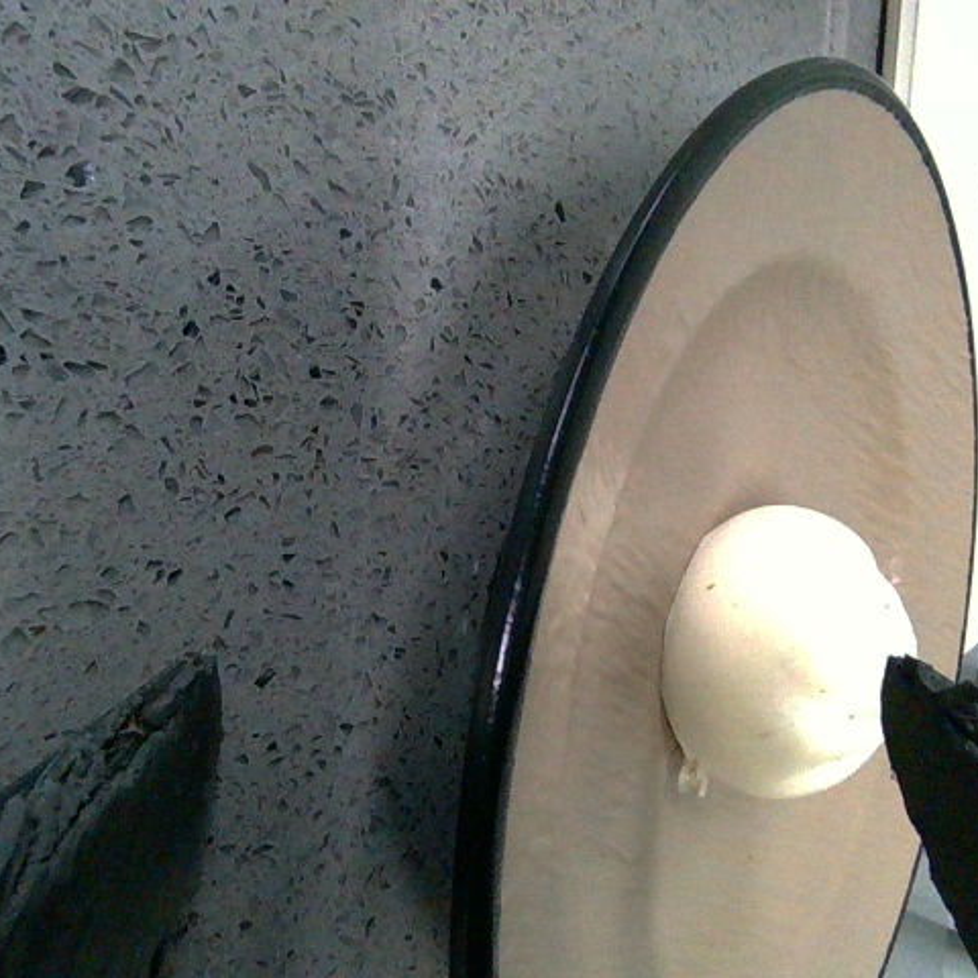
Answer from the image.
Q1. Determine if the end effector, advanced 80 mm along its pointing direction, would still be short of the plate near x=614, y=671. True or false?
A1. false

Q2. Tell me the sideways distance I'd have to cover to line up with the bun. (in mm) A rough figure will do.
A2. right 46 mm

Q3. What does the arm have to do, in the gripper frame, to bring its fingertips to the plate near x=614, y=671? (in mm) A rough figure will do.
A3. right 19 mm, down 32 mm and forward 38 mm

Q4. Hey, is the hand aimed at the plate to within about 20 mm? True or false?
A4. false

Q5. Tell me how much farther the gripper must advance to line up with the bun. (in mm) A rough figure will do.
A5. 33 mm

